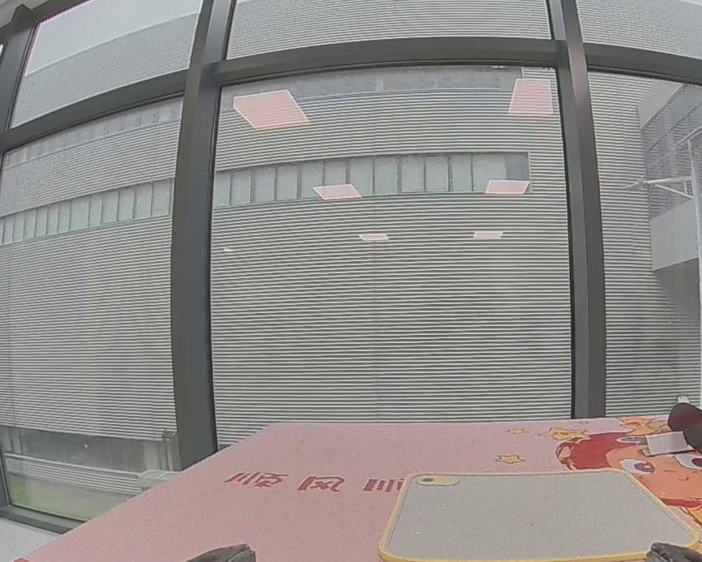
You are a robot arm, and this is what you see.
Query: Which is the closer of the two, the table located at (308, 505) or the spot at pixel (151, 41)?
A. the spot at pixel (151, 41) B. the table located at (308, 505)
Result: B
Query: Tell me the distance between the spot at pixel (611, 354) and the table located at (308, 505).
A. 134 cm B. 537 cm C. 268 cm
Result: A
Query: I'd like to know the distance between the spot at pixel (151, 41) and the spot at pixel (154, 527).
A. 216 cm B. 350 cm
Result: A
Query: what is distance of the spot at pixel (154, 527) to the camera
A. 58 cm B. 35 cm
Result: B
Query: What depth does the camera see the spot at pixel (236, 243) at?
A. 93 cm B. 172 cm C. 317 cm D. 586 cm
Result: B
